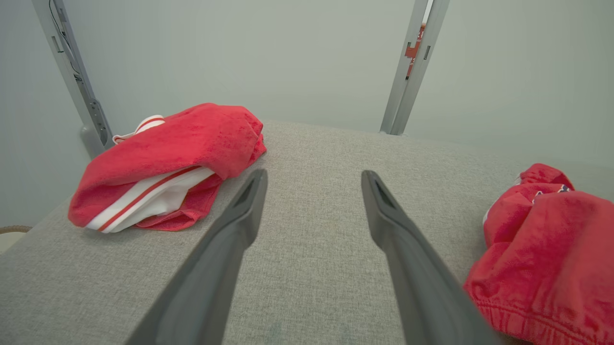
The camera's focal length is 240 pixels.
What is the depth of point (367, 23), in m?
0.59
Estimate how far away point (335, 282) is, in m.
0.19
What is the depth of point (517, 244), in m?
0.16
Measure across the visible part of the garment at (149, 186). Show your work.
True span ≈ 15.9 cm
Edges: (107, 232), (224, 106)
Span in the image = sqrt((224 - 107)^2 + (232 - 106)^2) = 172 px
